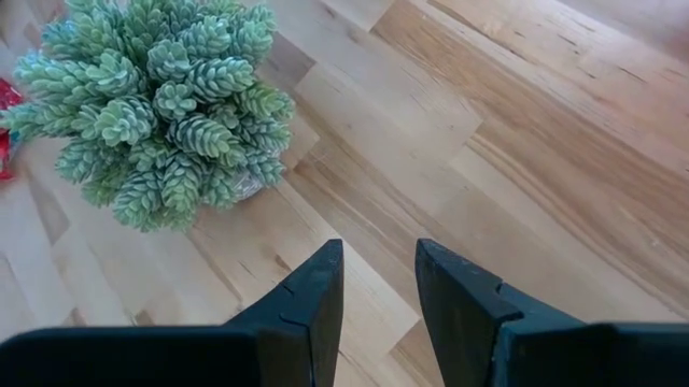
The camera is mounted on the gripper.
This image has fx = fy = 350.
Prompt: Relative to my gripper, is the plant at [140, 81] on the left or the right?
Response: left

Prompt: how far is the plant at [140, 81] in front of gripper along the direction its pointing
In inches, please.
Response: 3.4 in

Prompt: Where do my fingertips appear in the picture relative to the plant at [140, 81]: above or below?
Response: below

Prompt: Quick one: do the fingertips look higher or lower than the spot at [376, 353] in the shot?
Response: higher

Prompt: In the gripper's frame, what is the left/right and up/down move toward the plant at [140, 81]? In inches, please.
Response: left: 4.6 in and up: 1.9 in

